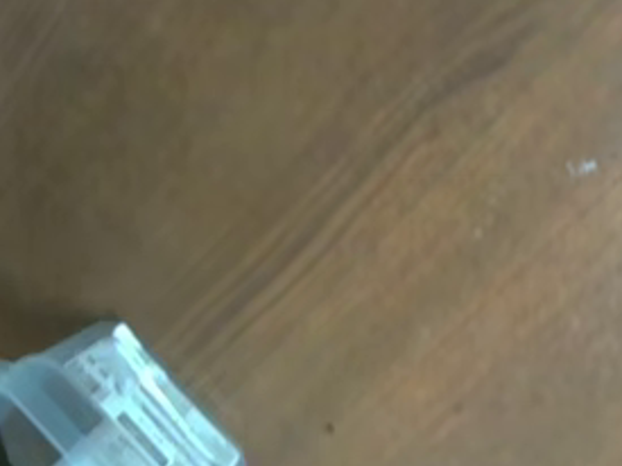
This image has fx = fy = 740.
Distance from camera to pixel (32, 141): does it exceed 17 cm?
yes
If I drew a straight line from pixel (448, 374) to pixel (32, 141), how long would it be, in cm? Reply in plain English.
Estimated: 24.3 cm.
Guess how far pixel (268, 304) is from the lens. I need it in cm. Reply in plain English.
About 37.5 cm from the camera.
what depth is pixel (184, 435) at
I need it in cm. Reply in plain English.
36.6 cm from the camera.
Depth of pixel (620, 338) from the viewer, in cm? Reply in plain English.
About 33.2 cm from the camera.
